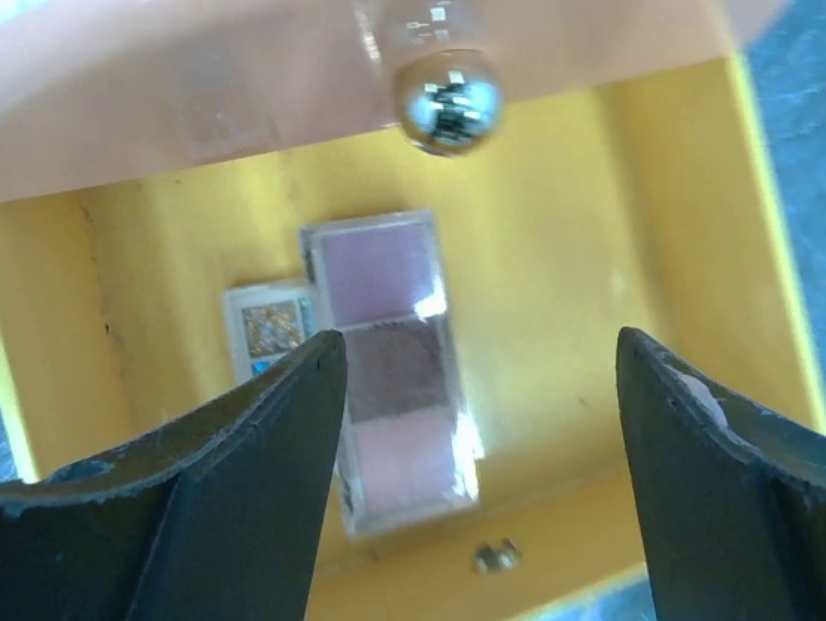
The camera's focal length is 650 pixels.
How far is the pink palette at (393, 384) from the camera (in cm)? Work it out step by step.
True size ≈ 10.5 cm
Endpoints: (366, 217), (416, 523)
Size in the image = √((416 − 366)² + (523 − 217)²) = 310 px
Depth = focal length × true size / size in the image = 650 × 10.5 / 310 = 22.0 cm
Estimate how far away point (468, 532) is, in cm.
23.5
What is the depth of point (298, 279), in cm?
22.3
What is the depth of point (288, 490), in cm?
10.3
